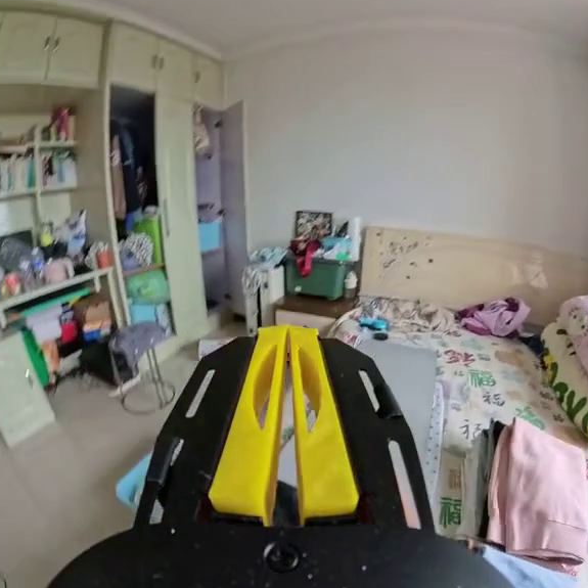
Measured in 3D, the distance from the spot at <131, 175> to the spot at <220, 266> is 1.310 m.
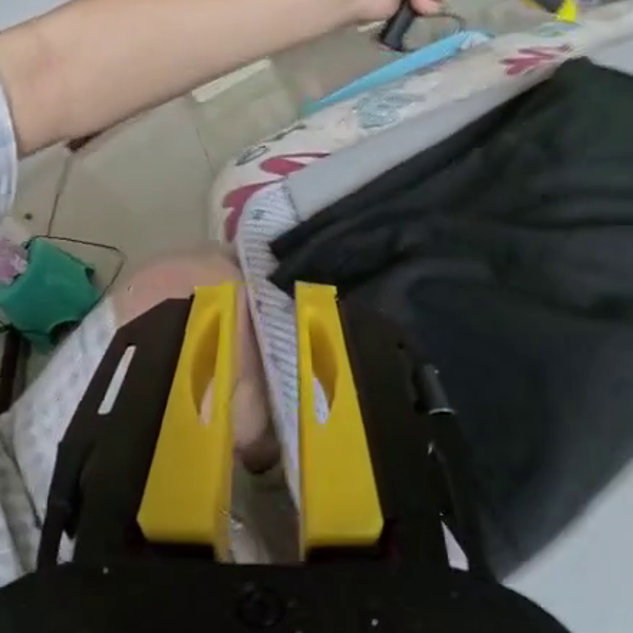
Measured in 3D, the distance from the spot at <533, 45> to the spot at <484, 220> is 0.329 m.
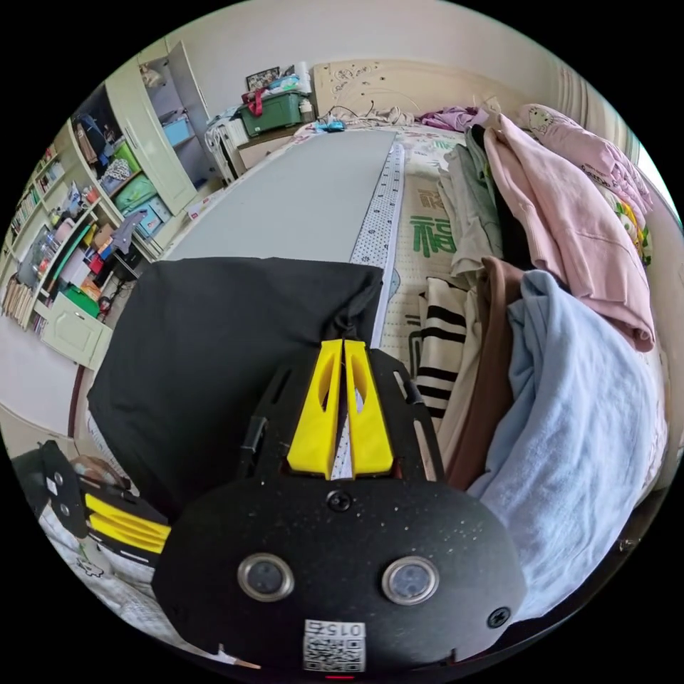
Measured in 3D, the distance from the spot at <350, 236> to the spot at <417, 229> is 0.109 m.
